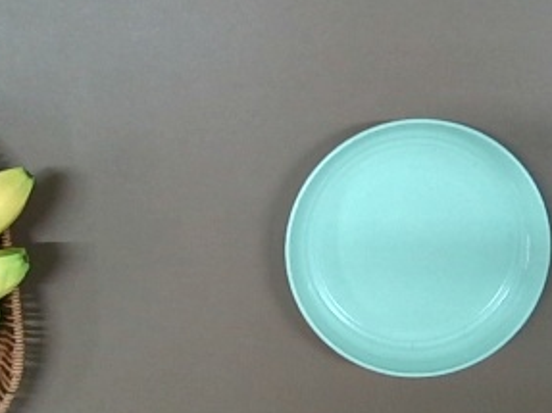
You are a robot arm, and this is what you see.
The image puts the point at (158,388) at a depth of 61.0 centimeters.
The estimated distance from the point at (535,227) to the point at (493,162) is 5.9 centimeters.
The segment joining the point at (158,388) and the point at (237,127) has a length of 22.1 centimeters.
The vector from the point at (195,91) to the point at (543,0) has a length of 27.0 centimeters.
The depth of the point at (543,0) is 54.3 centimeters.
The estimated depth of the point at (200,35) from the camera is 55.9 centimeters.
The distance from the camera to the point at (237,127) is 57.0 centimeters.
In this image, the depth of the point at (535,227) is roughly 55.1 centimeters.
